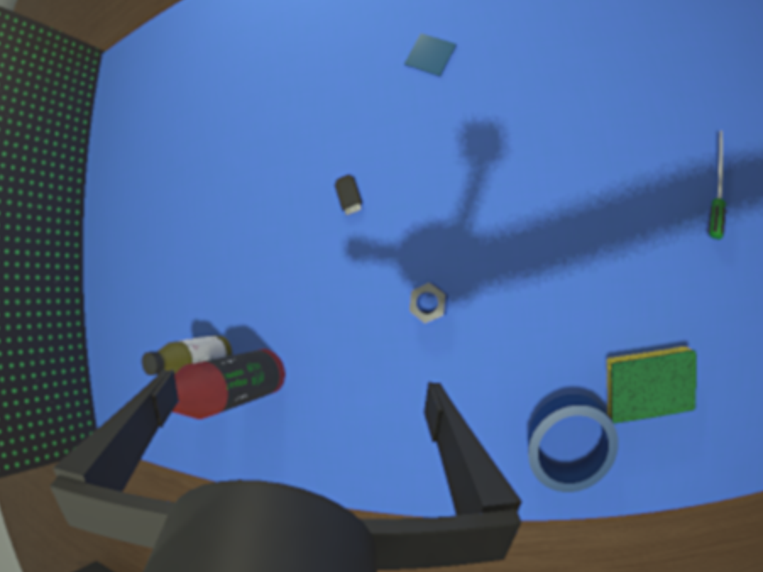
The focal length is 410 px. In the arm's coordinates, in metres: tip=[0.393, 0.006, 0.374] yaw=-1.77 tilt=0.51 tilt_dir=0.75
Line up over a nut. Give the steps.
Nut: pixel (420, 310)
Going straight down, the gripper lands at: (439, 328)
Offset right in the image ~ -0.019 m
Offset up in the image ~ 0.020 m
Image right, in the arm's axes = (cos(yaw), sin(yaw)) = (cos(-1.77), sin(-1.77)) = (-0.198, -0.980)
Image up, in the arm's axes = (-sin(yaw), cos(yaw)) = (0.980, -0.198)
Move = offset right * image right + offset up * image up = -0.019 * (-0.198, -0.980) + 0.020 * (0.980, -0.198) = (0.023, 0.015) m
New position = tip + move = (0.393, 0.006) + (0.023, 0.015) = (0.416, 0.021) m
Length of the move = sqrt(0.023**2 + 0.015**2) = 0.027 m
Lined up before the move (within 0.02 m)? 0.027 >= 0.02, so no
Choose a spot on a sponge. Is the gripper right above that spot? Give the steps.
Sponge: pixel (652, 385)
Going straight down, the gripper lands at: (439, 328)
Offset right in the image ~ 0.240 m
Offset up in the image ~ -0.045 m
Image right, in the arm's axes = (cos(yaw), sin(yaw)) = (cos(-1.77), sin(-1.77)) = (-0.198, -0.980)
Image up, in the arm's axes = (-sin(yaw), cos(yaw)) = (0.980, -0.198)
Move = offset right * image right + offset up * image up = 0.240 * (-0.198, -0.980) + (-0.045) * (0.980, -0.198) = (-0.092, -0.226) m
New position = tip + move = (0.393, 0.006) + (-0.092, -0.226) = (0.301, -0.220) m
Length of the move = sqrt((-0.092)**2 + (-0.226)**2) = 0.244 m
Lined up (within 0.02 m)? 0.244 >= 0.02, so no
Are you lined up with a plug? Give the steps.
Plug: pixel (349, 195)
Going straight down, the gripper lands at: (439, 328)
Offset right in the image ~ -0.111 m
Offset up in the image ~ 0.153 m
Image right, in the arm's axes = (cos(yaw), sin(yaw)) = (cos(-1.77), sin(-1.77)) = (-0.198, -0.980)
Image up, in the arm's axes = (-sin(yaw), cos(yaw)) = (0.980, -0.198)
Move = offset right * image right + offset up * image up = -0.111 * (-0.198, -0.980) + 0.153 * (0.980, -0.198) = (0.172, 0.078) m
New position = tip + move = (0.393, 0.006) + (0.172, 0.078) = (0.565, 0.084) m
Length of the move = sqrt(0.172**2 + 0.078**2) = 0.189 m
Lined up (within 0.02 m)? 0.189 >= 0.02, so no
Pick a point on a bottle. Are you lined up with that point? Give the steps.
Bottle: pixel (227, 383)
Going straight down, the gripper lands at: (439, 328)
Offset right in the image ~ -0.202 m
Offset up in the image ~ -0.066 m
Image right, in the arm's axes = (cos(yaw), sin(yaw)) = (cos(-1.77), sin(-1.77)) = (-0.198, -0.980)
Image up, in the arm's axes = (-sin(yaw), cos(yaw)) = (0.980, -0.198)
Move = offset right * image right + offset up * image up = -0.202 * (-0.198, -0.980) + (-0.066) * (0.980, -0.198) = (-0.025, 0.211) m
New position = tip + move = (0.393, 0.006) + (-0.025, 0.211) = (0.368, 0.217) m
Length of the move = sqrt((-0.025)**2 + 0.211**2) = 0.212 m
Lined up (within 0.02 m)? 0.212 >= 0.02, so no
